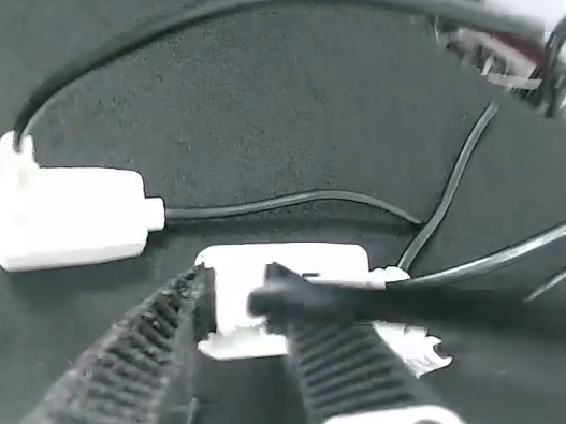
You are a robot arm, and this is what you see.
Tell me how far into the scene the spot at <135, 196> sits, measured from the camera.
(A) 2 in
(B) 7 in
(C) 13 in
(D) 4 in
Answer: (B)
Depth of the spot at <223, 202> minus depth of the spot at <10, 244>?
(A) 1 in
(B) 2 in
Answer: (B)
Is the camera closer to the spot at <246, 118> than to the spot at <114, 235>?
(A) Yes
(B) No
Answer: (B)
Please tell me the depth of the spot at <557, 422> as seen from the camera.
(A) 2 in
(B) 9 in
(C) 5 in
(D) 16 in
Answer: (B)
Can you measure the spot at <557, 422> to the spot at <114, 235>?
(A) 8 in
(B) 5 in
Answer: (A)
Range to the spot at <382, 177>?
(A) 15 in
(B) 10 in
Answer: (B)
